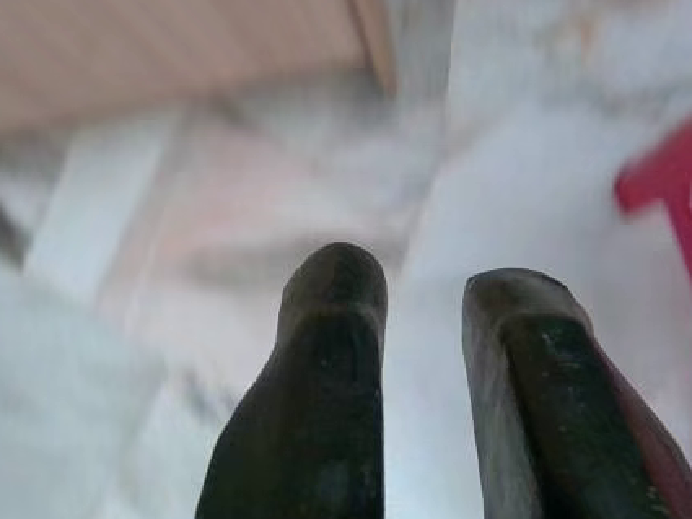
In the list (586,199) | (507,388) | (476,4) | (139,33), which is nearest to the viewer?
(507,388)

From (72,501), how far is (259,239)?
1.139 feet

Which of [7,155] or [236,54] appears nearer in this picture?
[236,54]

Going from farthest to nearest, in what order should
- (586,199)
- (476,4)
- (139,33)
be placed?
(476,4)
(586,199)
(139,33)

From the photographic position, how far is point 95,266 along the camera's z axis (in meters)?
0.795

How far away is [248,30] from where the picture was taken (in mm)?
574

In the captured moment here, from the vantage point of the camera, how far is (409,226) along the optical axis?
2.309ft

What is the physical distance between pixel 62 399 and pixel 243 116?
384 mm

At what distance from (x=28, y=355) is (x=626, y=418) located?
83.9cm

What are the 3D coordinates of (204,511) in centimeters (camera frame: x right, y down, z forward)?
(-1.4, 2.5, 6.7)

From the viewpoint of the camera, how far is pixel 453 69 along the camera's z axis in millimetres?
731

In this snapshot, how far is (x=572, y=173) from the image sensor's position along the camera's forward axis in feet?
2.219

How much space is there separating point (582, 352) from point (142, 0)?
20.85 inches

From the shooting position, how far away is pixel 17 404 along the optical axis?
0.783 m

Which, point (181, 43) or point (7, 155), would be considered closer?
point (181, 43)

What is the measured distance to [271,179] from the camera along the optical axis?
0.761 meters

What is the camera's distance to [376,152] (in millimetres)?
731

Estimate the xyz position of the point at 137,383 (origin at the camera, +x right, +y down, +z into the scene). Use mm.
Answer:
(-230, 137, 744)

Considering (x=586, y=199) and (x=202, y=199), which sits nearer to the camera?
(x=586, y=199)

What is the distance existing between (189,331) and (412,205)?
0.924ft

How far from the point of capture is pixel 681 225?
541 millimetres

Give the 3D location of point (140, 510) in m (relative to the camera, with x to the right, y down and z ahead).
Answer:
(-0.216, 0.264, 0.711)

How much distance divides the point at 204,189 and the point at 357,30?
286mm
